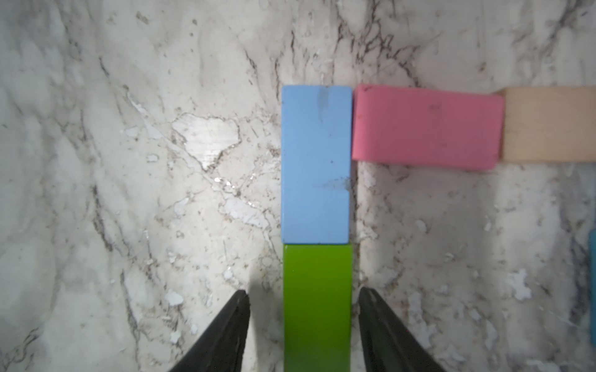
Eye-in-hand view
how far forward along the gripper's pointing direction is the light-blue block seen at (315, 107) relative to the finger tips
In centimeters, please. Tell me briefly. About 2.7 centimeters, forward only.
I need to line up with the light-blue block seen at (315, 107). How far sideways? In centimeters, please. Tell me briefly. About 0.6 centimeters right, I think.
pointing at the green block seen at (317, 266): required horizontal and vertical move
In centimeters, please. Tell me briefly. It needs 0.7 centimeters right and 2.0 centimeters up.
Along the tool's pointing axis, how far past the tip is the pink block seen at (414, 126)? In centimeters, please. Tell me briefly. Approximately 2.5 centimeters.
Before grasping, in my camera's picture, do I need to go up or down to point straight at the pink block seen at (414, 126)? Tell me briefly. Camera frame says up.
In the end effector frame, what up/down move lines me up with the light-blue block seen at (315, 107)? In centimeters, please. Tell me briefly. Go 7.6 centimeters up.
